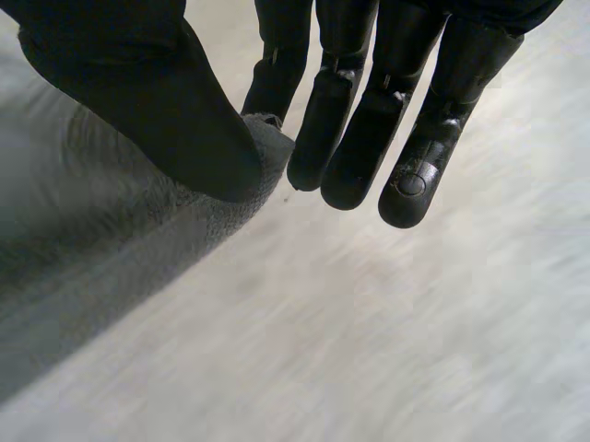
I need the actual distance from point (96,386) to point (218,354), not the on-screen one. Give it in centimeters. 12.9
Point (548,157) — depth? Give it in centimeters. 43.9
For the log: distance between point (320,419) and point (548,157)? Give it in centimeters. 40.4
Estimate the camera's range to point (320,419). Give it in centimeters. 36.3
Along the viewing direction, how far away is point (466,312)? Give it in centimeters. 39.1
